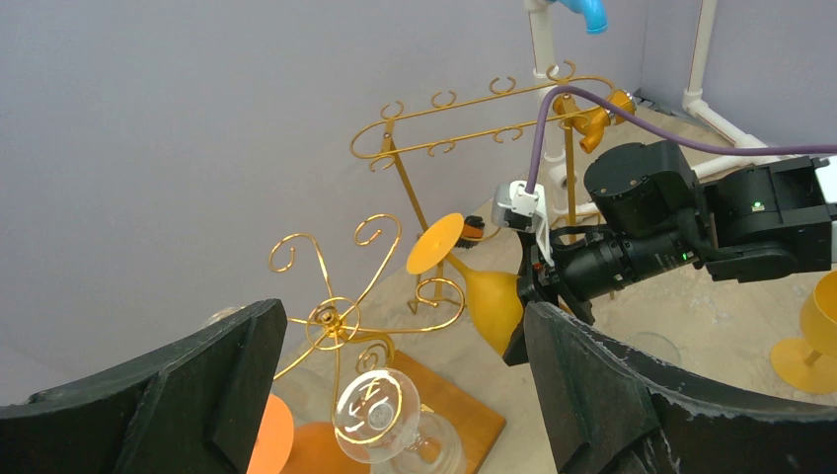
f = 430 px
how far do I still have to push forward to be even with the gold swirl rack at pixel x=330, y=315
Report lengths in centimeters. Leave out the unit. 13.6
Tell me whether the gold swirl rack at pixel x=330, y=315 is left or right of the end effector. left
